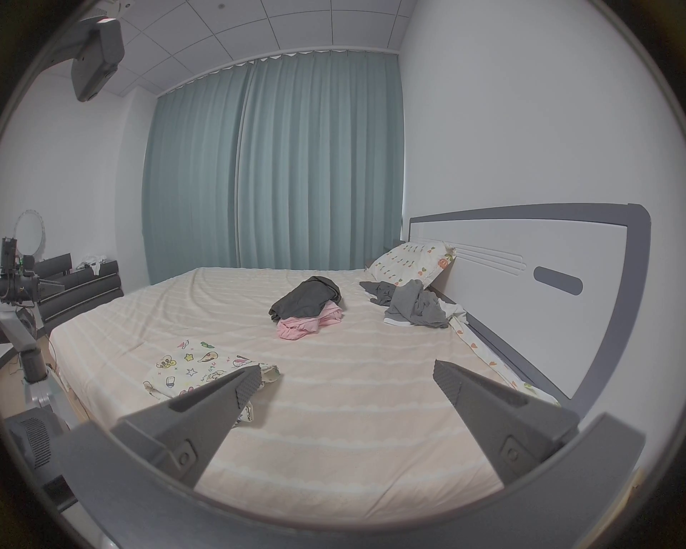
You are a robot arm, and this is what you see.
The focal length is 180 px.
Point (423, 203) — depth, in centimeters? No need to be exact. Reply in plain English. The estimated depth of point (423, 203) from the camera is 124 cm.
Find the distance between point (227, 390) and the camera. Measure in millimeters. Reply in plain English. Seen from the camera, point (227, 390) lies at a depth of 60 mm.
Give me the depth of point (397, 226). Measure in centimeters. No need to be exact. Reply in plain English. The range from the camera to point (397, 226) is 180 cm.
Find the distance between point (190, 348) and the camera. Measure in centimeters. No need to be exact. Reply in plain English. The estimated depth of point (190, 348) from the camera is 40 cm.
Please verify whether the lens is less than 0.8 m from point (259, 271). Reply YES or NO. NO
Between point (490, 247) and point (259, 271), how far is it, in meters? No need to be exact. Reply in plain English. Point (259, 271) and point (490, 247) are 1.54 m apart.
